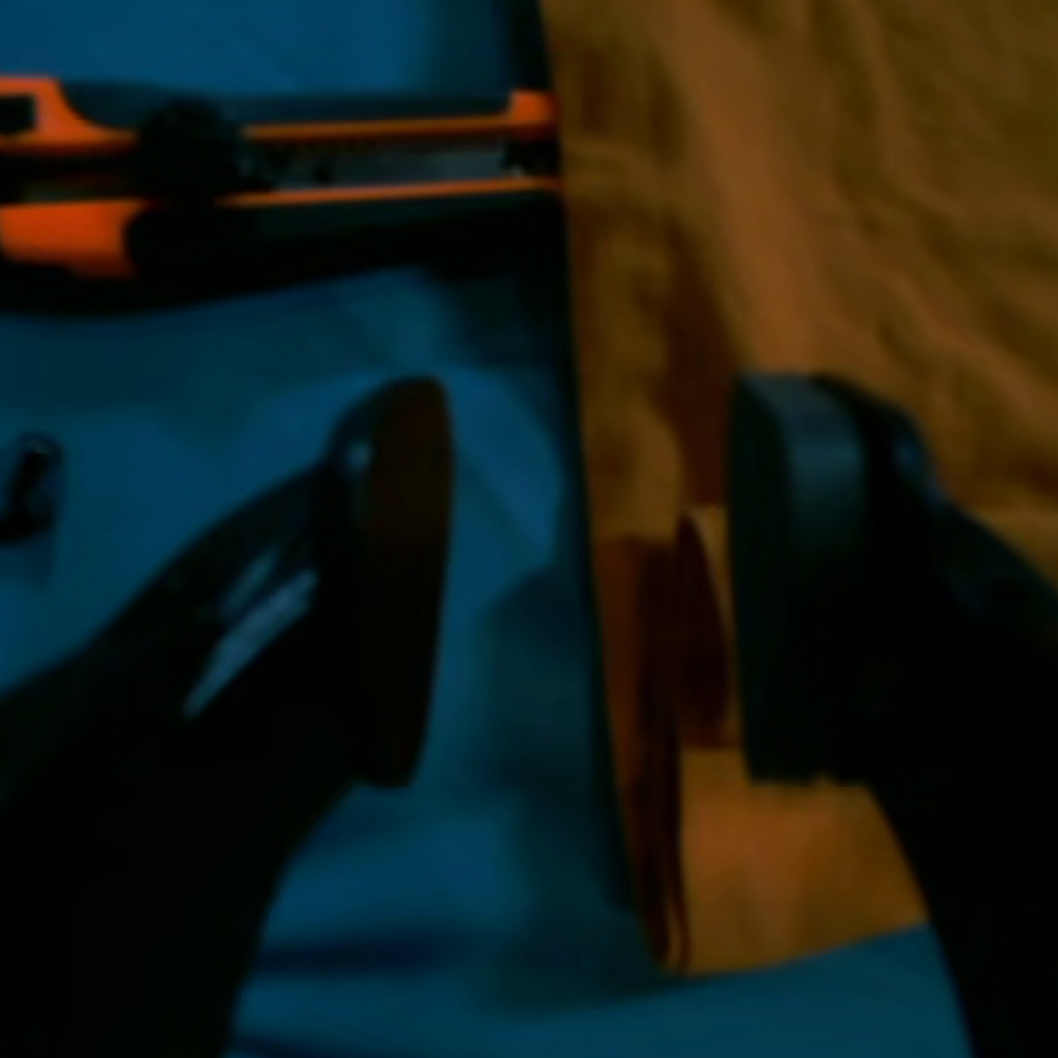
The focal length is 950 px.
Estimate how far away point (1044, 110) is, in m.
0.235
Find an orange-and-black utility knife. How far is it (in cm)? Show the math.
Pixel: (105, 181)
Edges: (213, 273), (218, 98)
Size in pixels = sqrt((218 - 213)**2 + (273 - 98)**2) = 175 px
Real size ~ 3.5 cm
Depth = focal length * real size / size in pixels = 950 * 3.5 / 175 = 19.0 cm
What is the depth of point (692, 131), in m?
0.208
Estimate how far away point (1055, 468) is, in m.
0.225
